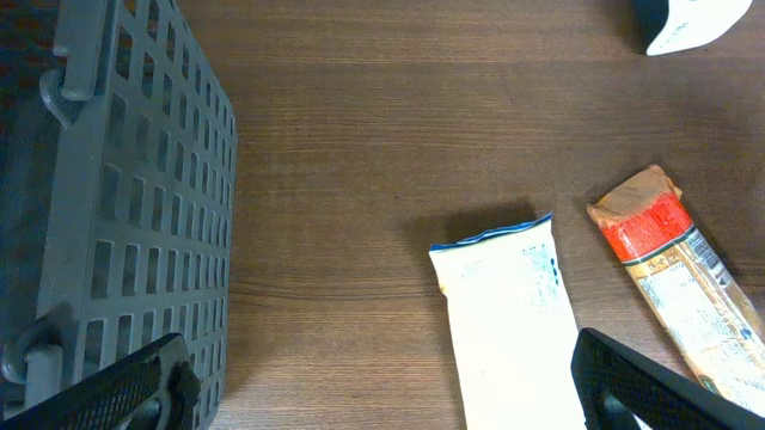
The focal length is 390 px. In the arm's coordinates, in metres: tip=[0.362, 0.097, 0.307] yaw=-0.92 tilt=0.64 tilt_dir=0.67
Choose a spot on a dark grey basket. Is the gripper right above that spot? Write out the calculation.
Dark grey basket: pixel (117, 135)
Where the gripper would land: (388, 304)
Offset right in the picture: about -0.138 m
Offset up in the picture: about 0.090 m
Picture right, in the arm's axes = (cos(yaw), sin(yaw)) = (cos(-0.92), sin(-0.92)) = (0.606, -0.796)
Picture up, in the arm's axes = (-sin(yaw), cos(yaw)) = (0.796, 0.606)
Move = offset right * picture right + offset up * picture up = -0.138 * (0.606, -0.796) + 0.090 * (0.796, 0.606) = (-0.012, 0.164) m
Target = tip + move = (0.362, 0.097) + (-0.012, 0.164) = (0.350, 0.261) m
Distance to move = sqrt((-0.012)^2 + 0.164^2) = 0.164 m
Lined up (within 0.02 m)? 0.164 >= 0.02, so no
